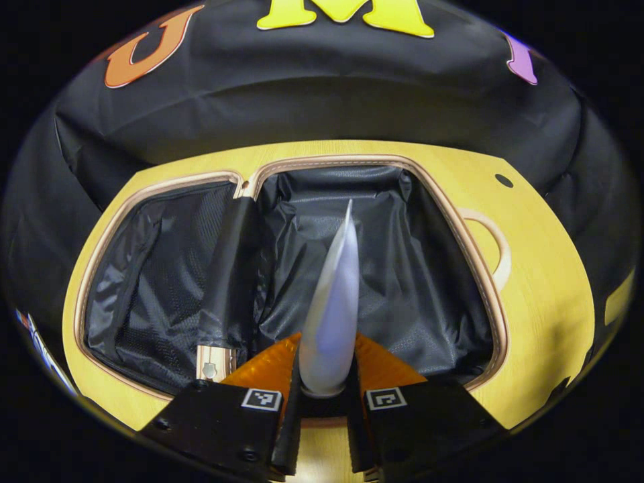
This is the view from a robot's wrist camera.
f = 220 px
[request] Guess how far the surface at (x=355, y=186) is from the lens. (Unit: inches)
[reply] The depth is 10.9 in.
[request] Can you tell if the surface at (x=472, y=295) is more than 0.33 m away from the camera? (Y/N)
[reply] N
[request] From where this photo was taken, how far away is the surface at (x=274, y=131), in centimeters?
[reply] Maybe 39.1 cm.
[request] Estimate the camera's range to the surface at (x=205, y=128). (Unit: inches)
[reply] Close to 14.0 in.
